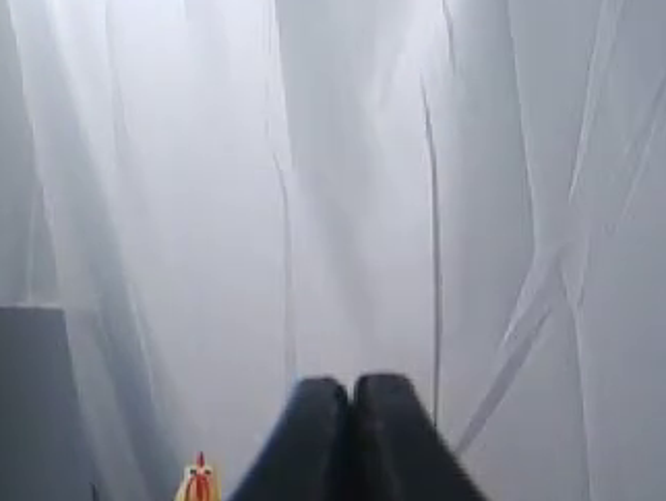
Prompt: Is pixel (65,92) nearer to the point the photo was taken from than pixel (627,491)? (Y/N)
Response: N

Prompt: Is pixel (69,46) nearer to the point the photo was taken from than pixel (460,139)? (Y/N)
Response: N

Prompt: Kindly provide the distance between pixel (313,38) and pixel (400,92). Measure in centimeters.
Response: 11.0

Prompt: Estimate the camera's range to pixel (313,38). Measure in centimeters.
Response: 96.7

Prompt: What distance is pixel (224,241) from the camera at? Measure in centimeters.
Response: 105.4

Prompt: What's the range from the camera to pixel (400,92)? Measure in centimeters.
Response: 92.0

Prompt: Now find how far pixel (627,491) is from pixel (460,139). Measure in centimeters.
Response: 32.5

